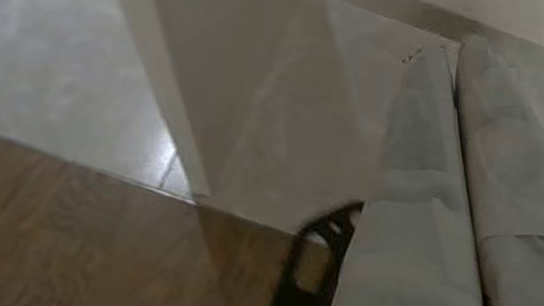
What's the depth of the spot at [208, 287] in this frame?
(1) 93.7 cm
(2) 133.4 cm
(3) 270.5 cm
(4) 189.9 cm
2

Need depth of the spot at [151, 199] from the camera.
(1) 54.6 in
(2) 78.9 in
1

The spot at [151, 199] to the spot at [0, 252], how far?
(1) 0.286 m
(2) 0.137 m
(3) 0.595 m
1

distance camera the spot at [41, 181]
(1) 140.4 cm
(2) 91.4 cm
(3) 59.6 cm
1

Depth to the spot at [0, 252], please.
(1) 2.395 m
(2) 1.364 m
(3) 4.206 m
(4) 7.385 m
2

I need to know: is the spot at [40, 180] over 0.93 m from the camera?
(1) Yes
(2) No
1

